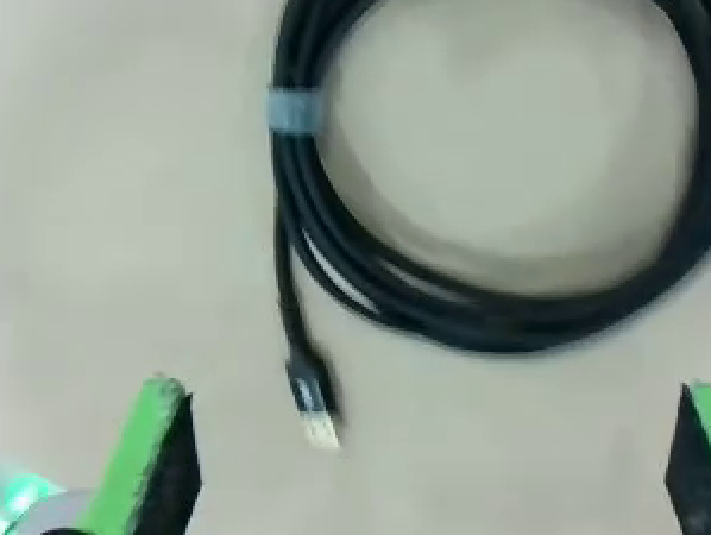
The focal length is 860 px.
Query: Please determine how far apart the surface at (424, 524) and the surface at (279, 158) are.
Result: 15.0 cm
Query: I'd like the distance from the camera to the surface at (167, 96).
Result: 26.3 cm
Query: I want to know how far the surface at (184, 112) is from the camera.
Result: 26.4 cm
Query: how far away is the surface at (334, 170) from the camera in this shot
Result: 25.8 cm
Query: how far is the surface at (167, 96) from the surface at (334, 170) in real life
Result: 5.8 cm
